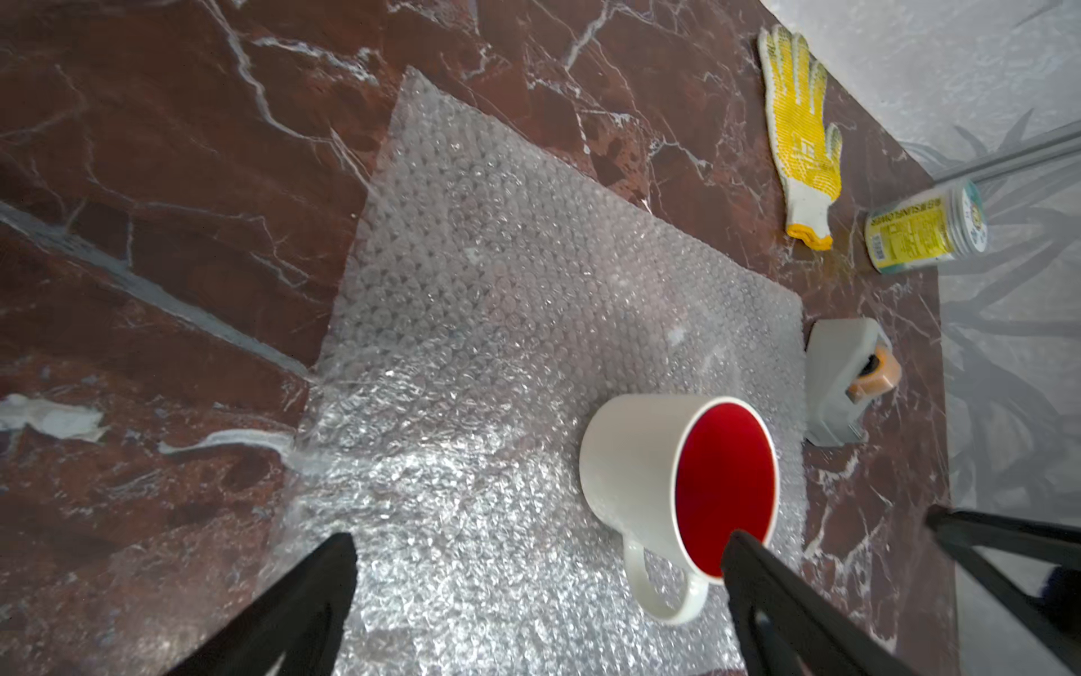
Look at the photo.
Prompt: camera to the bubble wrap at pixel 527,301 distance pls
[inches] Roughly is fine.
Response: Around 9 inches

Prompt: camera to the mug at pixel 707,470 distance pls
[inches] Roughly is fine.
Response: Around 10 inches

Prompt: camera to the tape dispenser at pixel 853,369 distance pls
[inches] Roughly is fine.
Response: Around 14 inches

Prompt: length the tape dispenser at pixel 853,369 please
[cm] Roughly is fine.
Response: Around 11 centimetres

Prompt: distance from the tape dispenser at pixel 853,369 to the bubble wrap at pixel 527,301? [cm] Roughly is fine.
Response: Around 33 centimetres

